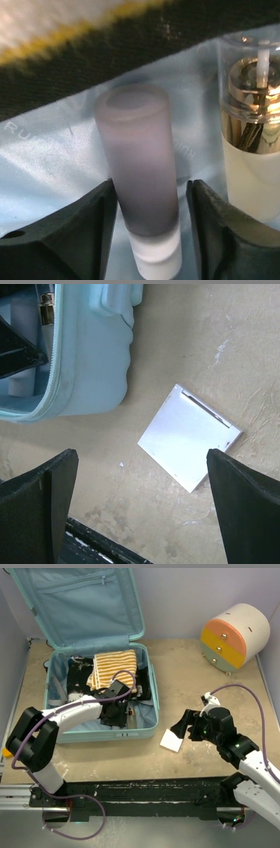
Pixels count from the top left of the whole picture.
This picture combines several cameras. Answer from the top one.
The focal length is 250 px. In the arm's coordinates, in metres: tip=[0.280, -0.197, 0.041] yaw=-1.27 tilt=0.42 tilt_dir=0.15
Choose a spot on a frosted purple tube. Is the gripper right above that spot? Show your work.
Frosted purple tube: pixel (137, 157)
Going straight down, the gripper lands at: (154, 184)
Error right in the picture ≈ -0.006 m
Error up in the picture ≈ 0.037 m
Picture right, in the arm's axes = (cos(yaw), sin(yaw)) = (cos(-1.27), sin(-1.27)) = (0.296, -0.955)
Picture up, in the arm's axes = (-sin(yaw), cos(yaw)) = (0.955, 0.296)
Move = error right × picture right + error up × picture up = -0.006 × (0.296, -0.955) + 0.037 × (0.955, 0.296) = (0.034, 0.017) m
Target = tip + move = (0.280, -0.197) + (0.034, 0.017) = (0.314, -0.180) m
Distance to move = √(0.034² + 0.017²) = 0.038 m
Lined up (within 0.02 m)? 0.038 ≥ 0.02, so no
